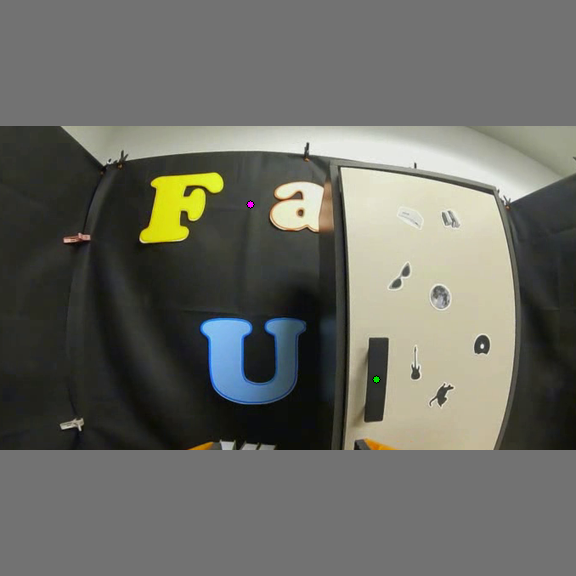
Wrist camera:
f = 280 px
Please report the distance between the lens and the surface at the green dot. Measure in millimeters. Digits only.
375
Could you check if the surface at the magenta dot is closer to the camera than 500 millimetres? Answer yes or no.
No
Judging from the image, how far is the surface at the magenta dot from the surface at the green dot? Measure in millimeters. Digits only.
801
